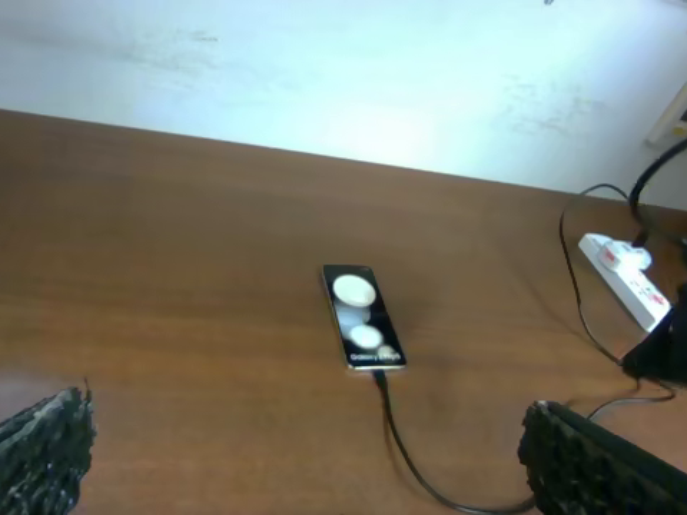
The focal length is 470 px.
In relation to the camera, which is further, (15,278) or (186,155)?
(186,155)

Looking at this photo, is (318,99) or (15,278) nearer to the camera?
(15,278)

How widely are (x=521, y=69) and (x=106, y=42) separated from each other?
2.249ft

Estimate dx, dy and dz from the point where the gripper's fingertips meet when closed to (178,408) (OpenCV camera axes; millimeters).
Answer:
(-147, 106, 327)

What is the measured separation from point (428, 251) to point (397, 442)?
335 millimetres

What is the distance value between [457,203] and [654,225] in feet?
1.559

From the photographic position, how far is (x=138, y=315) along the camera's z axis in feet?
1.602

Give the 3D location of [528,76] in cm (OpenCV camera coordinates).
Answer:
(32.5, -31.9, 83.5)

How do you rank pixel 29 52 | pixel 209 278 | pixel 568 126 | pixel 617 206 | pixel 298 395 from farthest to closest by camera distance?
pixel 617 206, pixel 568 126, pixel 29 52, pixel 209 278, pixel 298 395

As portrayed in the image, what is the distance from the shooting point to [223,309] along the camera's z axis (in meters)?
0.525

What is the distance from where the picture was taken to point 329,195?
769mm

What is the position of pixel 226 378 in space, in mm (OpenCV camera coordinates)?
(-117, 121, 460)

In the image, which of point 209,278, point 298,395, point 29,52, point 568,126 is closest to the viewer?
point 298,395

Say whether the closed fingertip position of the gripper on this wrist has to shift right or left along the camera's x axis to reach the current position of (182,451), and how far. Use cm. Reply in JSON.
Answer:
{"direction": "left", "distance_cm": 13.4}

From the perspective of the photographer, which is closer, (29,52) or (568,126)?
(29,52)

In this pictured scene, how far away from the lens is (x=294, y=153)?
2.776ft

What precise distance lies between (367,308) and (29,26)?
2.106 feet

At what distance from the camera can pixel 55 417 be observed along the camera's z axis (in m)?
0.080

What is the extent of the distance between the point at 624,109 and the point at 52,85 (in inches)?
40.11

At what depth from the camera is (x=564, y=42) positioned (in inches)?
31.69

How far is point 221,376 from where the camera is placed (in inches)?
18.09

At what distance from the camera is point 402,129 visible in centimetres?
86.3

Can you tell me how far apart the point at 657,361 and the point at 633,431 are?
21.6cm

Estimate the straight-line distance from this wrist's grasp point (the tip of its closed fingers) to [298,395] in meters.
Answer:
0.390

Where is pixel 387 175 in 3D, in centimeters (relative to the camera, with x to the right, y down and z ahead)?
(8.0, -15.3, 87.1)

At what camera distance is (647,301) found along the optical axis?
2.359 feet

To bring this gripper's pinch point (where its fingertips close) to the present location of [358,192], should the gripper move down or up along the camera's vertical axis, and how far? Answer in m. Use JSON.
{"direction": "up", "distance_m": 0.145}
